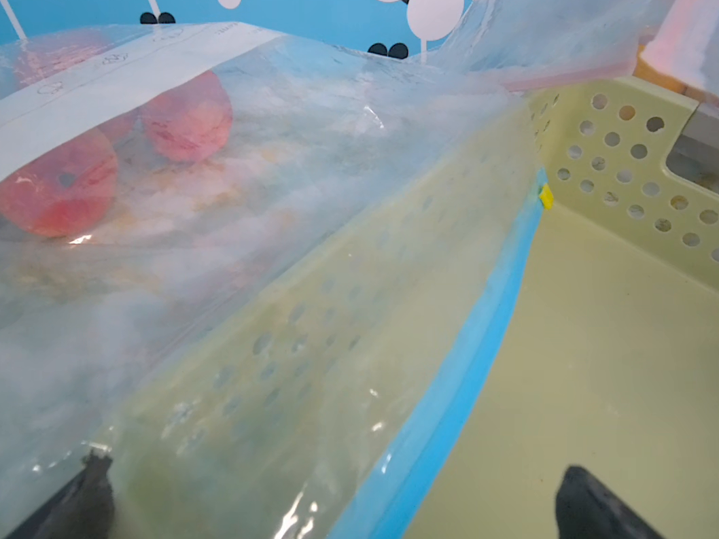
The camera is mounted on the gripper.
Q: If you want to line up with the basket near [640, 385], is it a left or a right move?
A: right
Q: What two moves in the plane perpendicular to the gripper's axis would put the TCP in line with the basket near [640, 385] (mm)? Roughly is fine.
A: right: 151 millimetres; down: 73 millimetres
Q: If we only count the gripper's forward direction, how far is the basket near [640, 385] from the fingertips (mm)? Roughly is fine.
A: around 102 millimetres
